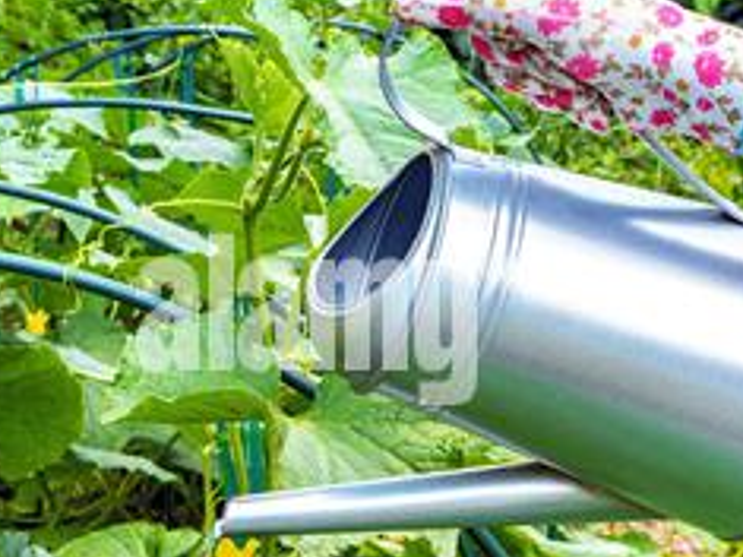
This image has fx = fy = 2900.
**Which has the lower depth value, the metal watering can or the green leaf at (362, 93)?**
The metal watering can

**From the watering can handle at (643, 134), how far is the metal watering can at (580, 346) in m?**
0.15 meters

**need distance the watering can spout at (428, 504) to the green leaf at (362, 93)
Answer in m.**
0.46 meters

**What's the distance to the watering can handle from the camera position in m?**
1.41 meters

